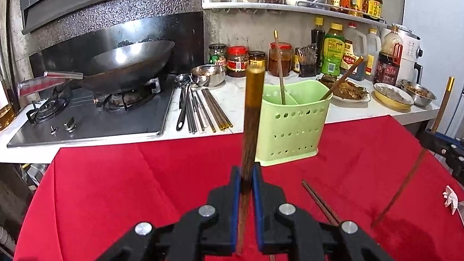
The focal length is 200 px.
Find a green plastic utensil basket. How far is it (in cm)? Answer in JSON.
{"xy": [290, 130], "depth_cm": 34.4}
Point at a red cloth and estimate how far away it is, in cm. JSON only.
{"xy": [93, 192], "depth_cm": 28.7}
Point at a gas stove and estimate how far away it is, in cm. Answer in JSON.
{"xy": [77, 107], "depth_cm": 54.9}
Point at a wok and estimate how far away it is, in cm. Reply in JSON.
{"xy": [122, 68], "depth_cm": 40.7}
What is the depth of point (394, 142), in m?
0.43
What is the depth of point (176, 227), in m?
0.07
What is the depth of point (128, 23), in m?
0.63
